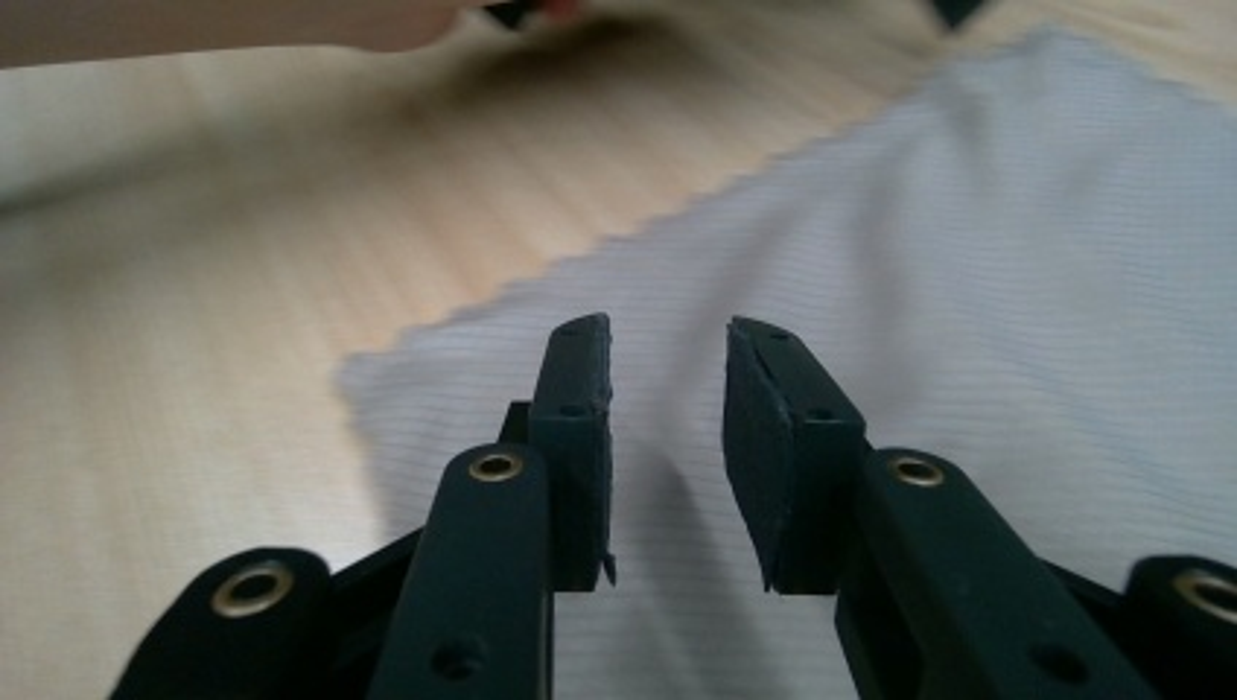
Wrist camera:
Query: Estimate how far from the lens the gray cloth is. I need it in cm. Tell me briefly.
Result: It's 15 centimetres away.
